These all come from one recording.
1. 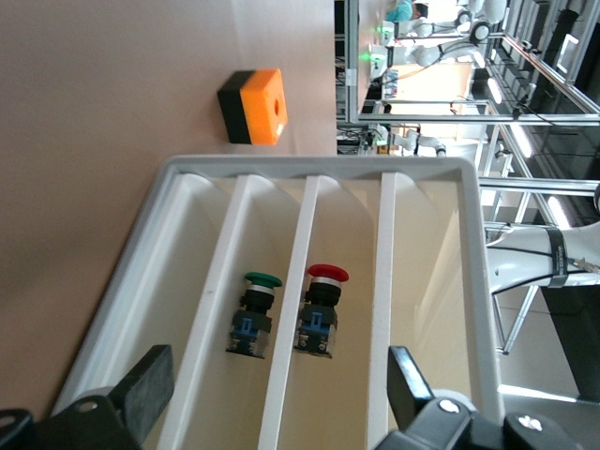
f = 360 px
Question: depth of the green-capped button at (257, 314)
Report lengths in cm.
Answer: 34.4

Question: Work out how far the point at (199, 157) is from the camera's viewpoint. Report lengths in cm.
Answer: 35.5

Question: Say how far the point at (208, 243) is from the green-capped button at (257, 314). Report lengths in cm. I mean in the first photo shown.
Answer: 10.6

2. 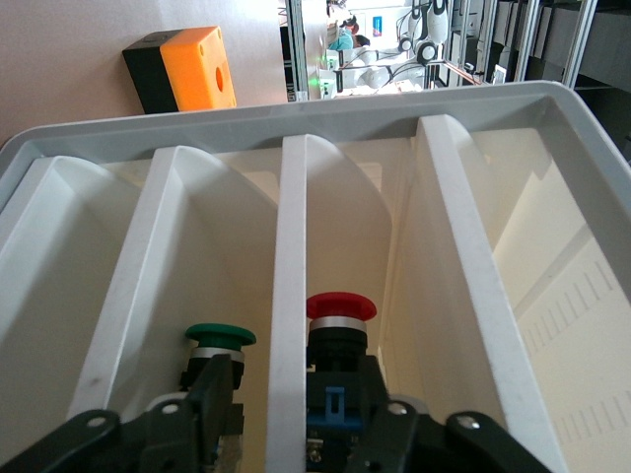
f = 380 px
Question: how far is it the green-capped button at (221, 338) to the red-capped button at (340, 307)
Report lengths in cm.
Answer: 7.0

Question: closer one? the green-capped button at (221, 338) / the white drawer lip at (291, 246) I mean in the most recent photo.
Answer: white drawer lip

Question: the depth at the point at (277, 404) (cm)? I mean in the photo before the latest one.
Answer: 23.9

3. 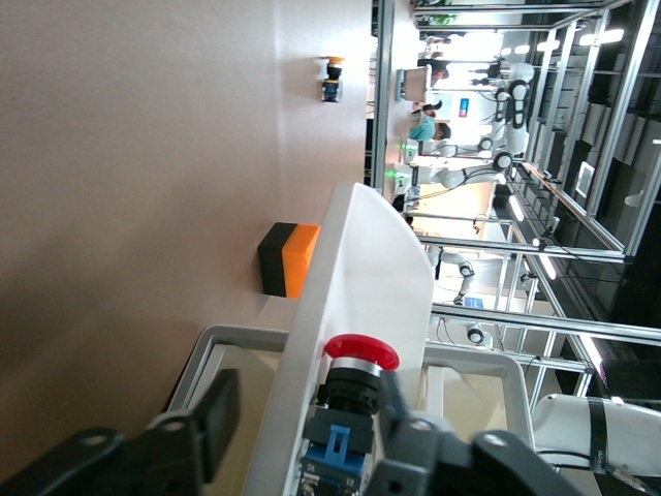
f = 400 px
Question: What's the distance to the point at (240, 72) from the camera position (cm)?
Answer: 40.8

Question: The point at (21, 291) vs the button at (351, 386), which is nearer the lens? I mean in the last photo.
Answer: button at (351, 386)

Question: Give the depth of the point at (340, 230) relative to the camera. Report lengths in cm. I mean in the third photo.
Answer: 20.7

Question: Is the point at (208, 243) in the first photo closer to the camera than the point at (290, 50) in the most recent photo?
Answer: yes

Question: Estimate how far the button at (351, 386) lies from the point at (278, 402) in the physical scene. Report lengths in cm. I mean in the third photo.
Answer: 3.4

